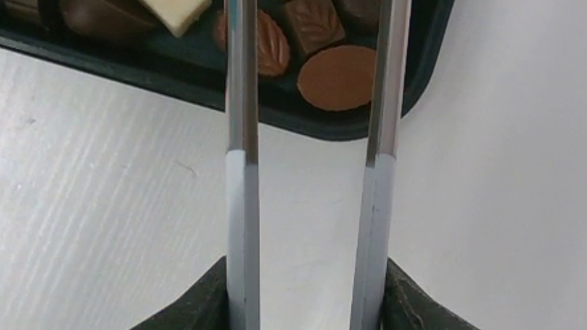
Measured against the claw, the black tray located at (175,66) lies left.
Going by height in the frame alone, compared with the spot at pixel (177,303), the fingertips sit higher.
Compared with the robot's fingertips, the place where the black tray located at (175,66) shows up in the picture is higher.
